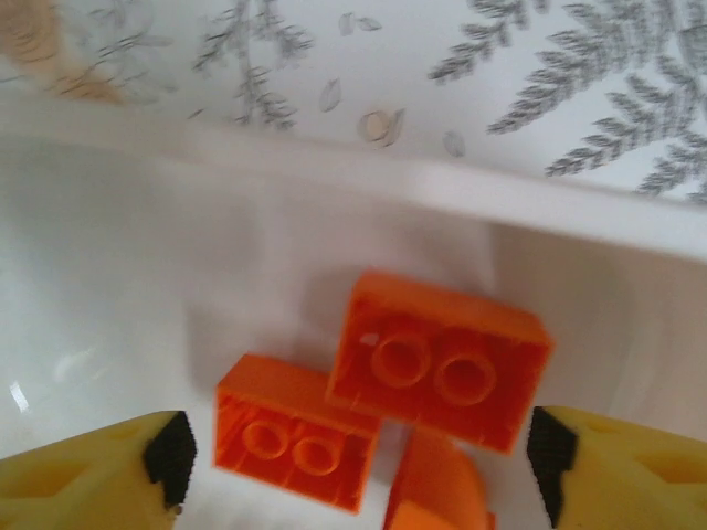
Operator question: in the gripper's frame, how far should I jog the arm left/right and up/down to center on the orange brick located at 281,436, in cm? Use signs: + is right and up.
-2.3, -2.5
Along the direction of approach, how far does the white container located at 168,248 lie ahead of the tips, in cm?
6.0
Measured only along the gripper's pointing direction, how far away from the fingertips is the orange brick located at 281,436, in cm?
2.1
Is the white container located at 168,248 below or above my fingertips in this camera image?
above
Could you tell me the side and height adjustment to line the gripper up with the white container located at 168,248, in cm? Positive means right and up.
-6.2, 1.7
